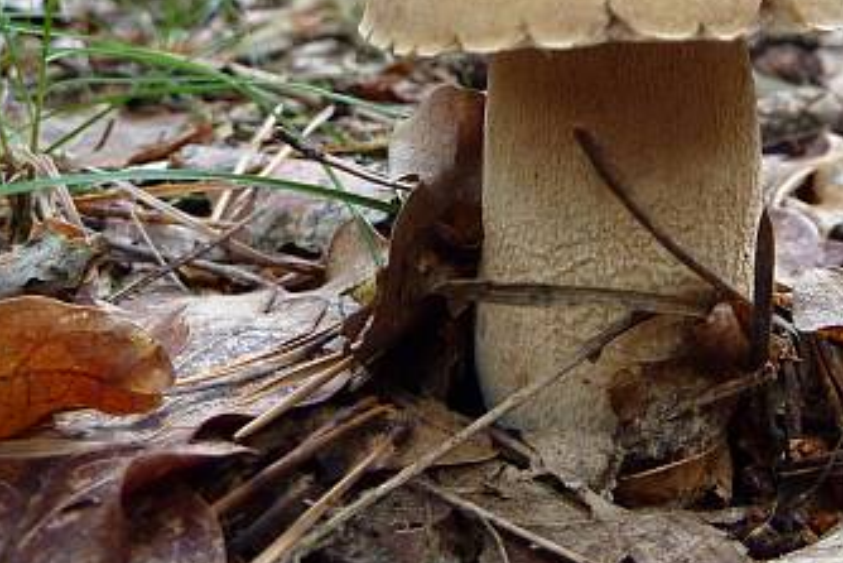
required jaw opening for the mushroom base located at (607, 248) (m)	0.052
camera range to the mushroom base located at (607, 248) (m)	0.290
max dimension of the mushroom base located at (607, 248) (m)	0.087
